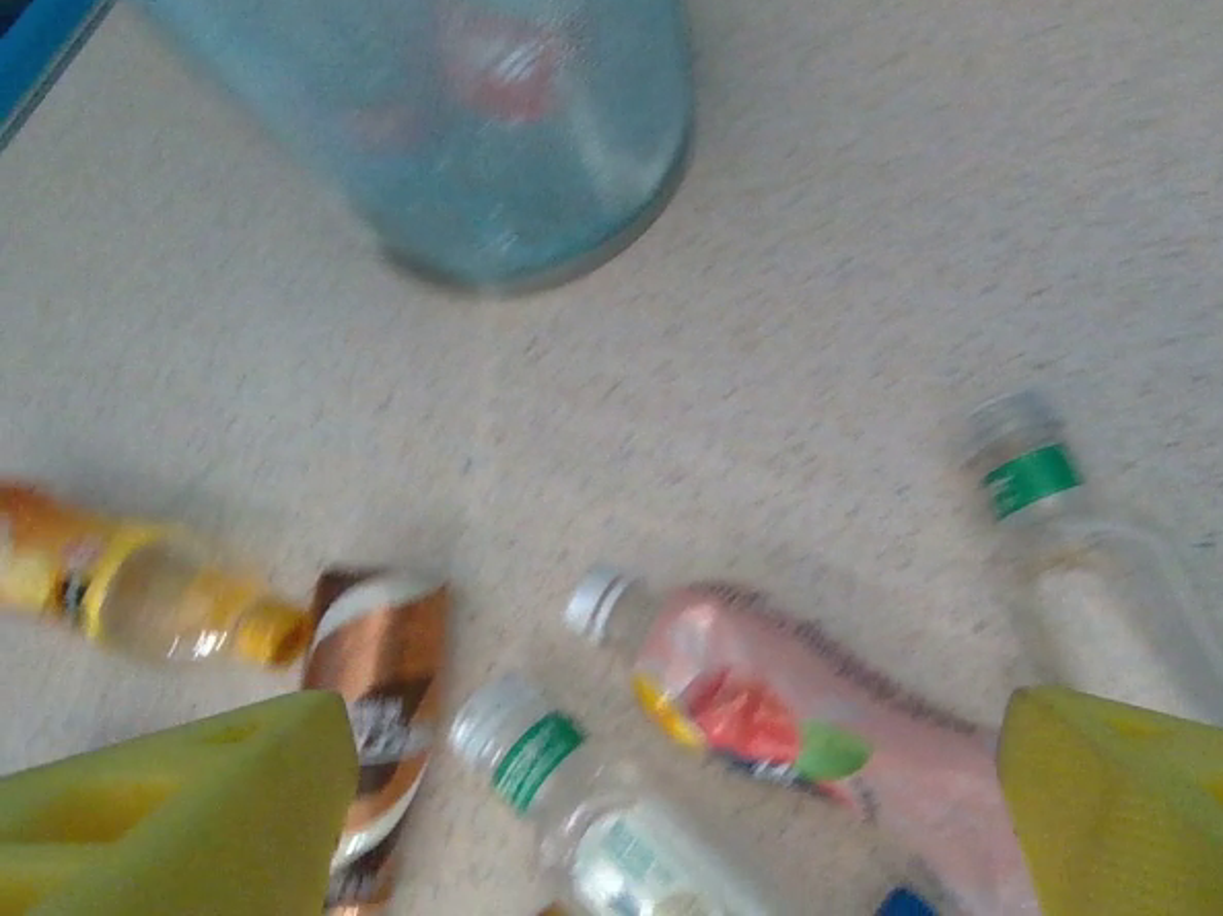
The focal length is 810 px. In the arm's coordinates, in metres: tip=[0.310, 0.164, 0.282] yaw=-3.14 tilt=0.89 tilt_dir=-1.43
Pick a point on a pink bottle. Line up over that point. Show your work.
Pink bottle: at (804, 711)
Going straight down, the gripper lands at: (773, 766)
Gap right in the picture ≈ 0.012 m
Gap up in the picture ≈ 0.018 m
Picture right, in the arm's axes = (cos(yaw), sin(yaw)) = (cos(-3.14), sin(-3.14)) = (-1.000, -0.002)
Picture up, in the arm's axes = (-sin(yaw), cos(yaw)) = (0.002, -1.000)
Move = gap right × picture right + gap up × picture up = 0.012 × (-1.000, -0.002) + 0.018 × (0.002, -1.000) = (-0.012, -0.018) m
New position = tip + move = (0.310, 0.164) + (-0.012, -0.018) = (0.298, 0.146) m
Distance to move = √((-0.012)² + (-0.018)²) = 0.022 m
Lined up before moving (within 0.02 m)? 0.022 ≥ 0.02, so no
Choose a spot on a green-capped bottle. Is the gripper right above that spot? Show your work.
Green-capped bottle: at (598, 814)
Going straight down, the gripper lands at: (773, 766)
Gap right in the picture ≈ -0.064 m
Gap up in the picture ≈ -0.016 m
Picture right, in the arm's axes = (cos(yaw), sin(yaw)) = (cos(-3.14), sin(-3.14)) = (-1.000, -0.002)
Picture up, in the arm's axes = (-sin(yaw), cos(yaw)) = (0.002, -1.000)
Move = gap right × picture right + gap up × picture up = -0.064 × (-1.000, -0.002) + (-0.016) × (0.002, -1.000) = (0.064, 0.016) m
New position = tip + move = (0.310, 0.164) + (0.064, 0.016) = (0.374, 0.180) m
Distance to move = √(0.064² + 0.016²) = 0.066 m
Lined up (within 0.02 m)? 0.066 ≥ 0.02, so no
